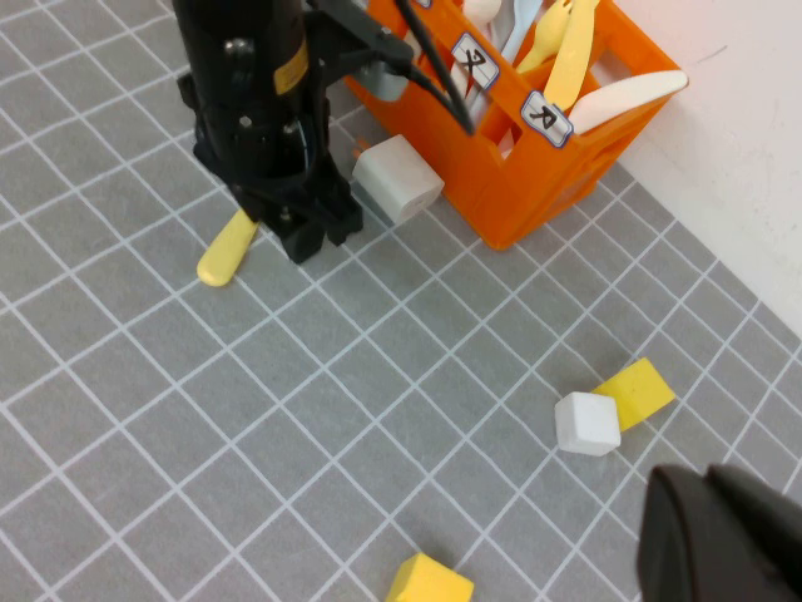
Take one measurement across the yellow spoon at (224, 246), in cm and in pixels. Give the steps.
Actual span ≈ 2.2 cm
Endpoints: (214, 240), (242, 259)
Span in pixels = √((242 − 214)² + (259 − 240)²) = 34 px
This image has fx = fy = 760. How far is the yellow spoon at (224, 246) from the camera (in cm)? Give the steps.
Depth = focal length × actual span ÷ span in pixels = 760 × 2.2 ÷ 34 = 49.2 cm
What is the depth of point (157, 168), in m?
0.51
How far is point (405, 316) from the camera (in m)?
0.52
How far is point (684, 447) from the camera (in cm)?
55.2
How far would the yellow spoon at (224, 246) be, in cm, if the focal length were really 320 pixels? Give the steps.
Depth = focal length × actual span ÷ span in pixels = 320 × 2.2 ÷ 34 = 20.7 cm
